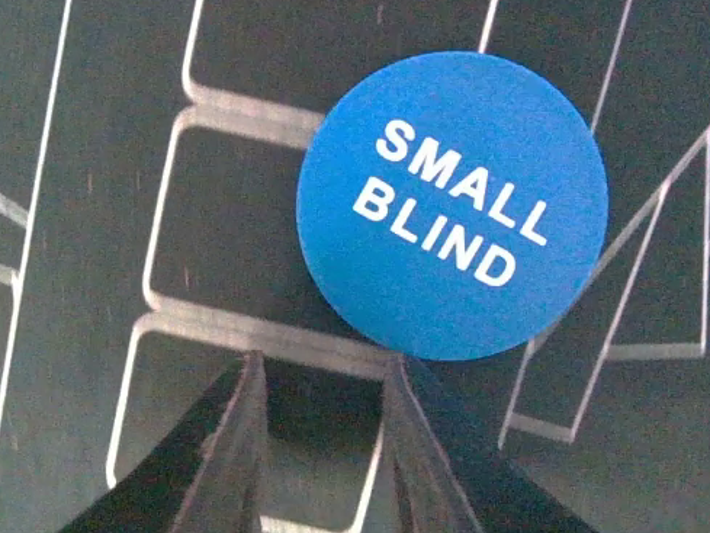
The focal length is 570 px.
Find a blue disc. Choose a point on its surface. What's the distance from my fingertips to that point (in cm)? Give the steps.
Where the fingertips would meet: pixel (324, 387), depth: about 9.6 cm
Blue disc: pixel (453, 186), depth: about 8.4 cm
Forward = object depth - fingertip depth = 8.4 - 9.6 = -1.2 cm
Right of the fingertips: about 1.9 cm
Down from the fingertips: about -3.4 cm
Total distance = sqrt(forward^2 + right^2 + down^2) = sqrt((-1.2)^2 + 1.9^2 + (-3.4)^2) = 4.1 cm
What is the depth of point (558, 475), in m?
0.097
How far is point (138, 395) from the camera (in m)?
0.097
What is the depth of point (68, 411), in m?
0.098
